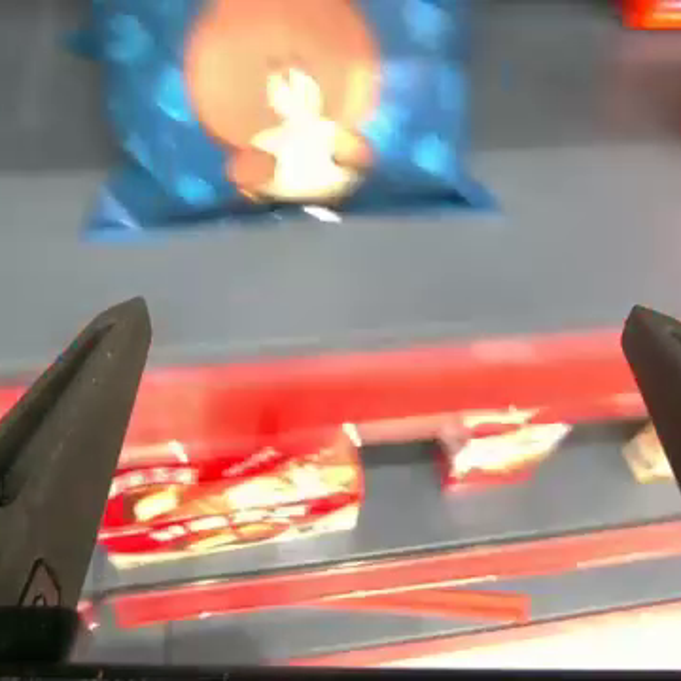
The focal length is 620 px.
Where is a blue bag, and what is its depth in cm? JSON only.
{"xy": [288, 101], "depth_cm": 29.3}
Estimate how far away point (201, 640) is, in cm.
60.3
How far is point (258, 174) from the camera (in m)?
0.31
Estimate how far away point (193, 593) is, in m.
0.57
